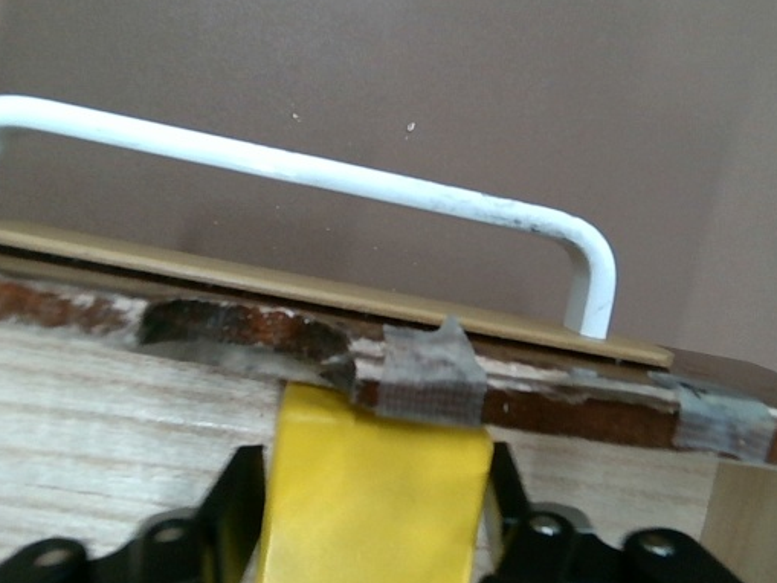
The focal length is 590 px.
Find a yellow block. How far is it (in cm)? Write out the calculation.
Location: (374, 499)
Edges: (268, 498), (476, 531)
Size in the image = √((476 - 268)² + (531 - 498)²) = 211 px
Real size ≈ 4.7 cm
Distance = focal length · real size / size in the image = 590 · 4.7 / 211 = 13.1 cm
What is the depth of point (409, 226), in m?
0.287
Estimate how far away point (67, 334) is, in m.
0.103
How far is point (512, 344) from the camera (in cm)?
13.5
